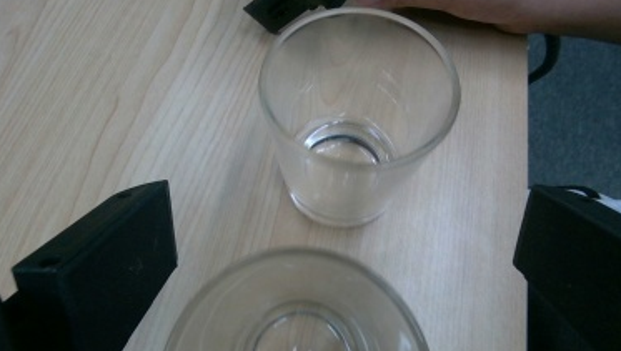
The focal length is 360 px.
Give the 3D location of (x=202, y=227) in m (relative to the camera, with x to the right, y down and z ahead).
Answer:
(-0.059, 0.028, 0.196)

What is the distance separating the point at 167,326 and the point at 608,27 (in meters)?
0.311

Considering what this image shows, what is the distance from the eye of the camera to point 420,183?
0.680ft

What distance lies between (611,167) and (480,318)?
95.9cm

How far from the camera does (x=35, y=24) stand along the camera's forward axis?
10.11 inches

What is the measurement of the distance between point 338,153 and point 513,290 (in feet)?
0.387

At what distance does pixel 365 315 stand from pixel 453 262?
0.101 meters

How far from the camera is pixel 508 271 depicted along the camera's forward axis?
187 millimetres

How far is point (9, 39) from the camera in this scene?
251 mm

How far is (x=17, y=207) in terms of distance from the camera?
0.658ft

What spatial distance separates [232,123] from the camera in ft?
0.734

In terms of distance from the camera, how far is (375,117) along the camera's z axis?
0.205m

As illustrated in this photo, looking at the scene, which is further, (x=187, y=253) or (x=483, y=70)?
(x=483, y=70)

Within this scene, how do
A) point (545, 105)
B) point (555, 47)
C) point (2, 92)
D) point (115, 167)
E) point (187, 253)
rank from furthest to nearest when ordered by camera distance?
point (545, 105) → point (555, 47) → point (2, 92) → point (115, 167) → point (187, 253)

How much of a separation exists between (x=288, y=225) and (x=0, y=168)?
172mm

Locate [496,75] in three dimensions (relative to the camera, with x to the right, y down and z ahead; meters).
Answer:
(0.124, -0.066, 0.240)

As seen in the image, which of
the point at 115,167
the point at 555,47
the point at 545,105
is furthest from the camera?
the point at 545,105

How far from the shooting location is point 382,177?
0.450ft

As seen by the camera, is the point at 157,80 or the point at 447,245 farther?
the point at 157,80

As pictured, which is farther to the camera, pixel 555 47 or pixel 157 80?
pixel 555 47

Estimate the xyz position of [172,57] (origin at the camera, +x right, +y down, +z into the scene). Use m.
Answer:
(-0.093, -0.080, 0.245)

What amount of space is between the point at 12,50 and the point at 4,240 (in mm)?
137

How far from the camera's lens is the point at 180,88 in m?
0.234
